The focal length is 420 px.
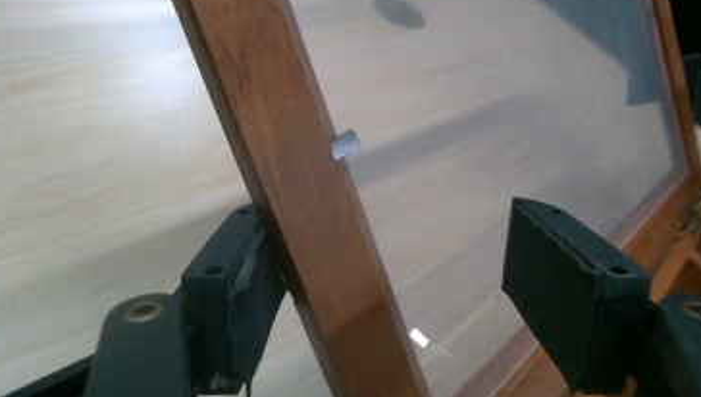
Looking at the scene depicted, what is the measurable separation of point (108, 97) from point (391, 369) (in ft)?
0.664

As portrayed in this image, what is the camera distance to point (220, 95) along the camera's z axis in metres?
0.071

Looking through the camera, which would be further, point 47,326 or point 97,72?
point 97,72

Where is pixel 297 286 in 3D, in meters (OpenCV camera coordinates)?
(-0.010, 0.016, 0.077)

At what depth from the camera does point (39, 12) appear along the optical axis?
23.2 cm

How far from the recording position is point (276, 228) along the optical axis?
75mm

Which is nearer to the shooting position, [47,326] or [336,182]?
[336,182]

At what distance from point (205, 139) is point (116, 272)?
0.081 meters

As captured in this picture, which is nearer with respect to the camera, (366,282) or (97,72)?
(366,282)

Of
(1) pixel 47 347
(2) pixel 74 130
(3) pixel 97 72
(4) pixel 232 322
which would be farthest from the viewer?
(3) pixel 97 72

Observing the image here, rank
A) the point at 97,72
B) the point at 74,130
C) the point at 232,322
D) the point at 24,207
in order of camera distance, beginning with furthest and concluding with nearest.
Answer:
the point at 97,72 > the point at 74,130 > the point at 24,207 > the point at 232,322

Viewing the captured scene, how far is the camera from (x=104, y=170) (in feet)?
0.614

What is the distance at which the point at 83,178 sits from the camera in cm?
18.1

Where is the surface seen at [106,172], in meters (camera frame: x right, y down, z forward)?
(-0.109, -0.012, 0.187)

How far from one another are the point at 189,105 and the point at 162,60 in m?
0.038

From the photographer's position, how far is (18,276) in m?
0.151

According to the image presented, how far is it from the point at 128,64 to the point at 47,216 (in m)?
0.103

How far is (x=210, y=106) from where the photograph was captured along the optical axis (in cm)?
23.0

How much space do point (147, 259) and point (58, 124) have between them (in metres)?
0.083

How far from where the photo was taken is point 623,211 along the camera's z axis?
0.640 feet

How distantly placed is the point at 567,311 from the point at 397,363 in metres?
0.034

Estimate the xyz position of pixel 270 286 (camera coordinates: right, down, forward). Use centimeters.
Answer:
(-1.5, 1.7, 7.9)

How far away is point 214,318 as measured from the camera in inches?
2.60
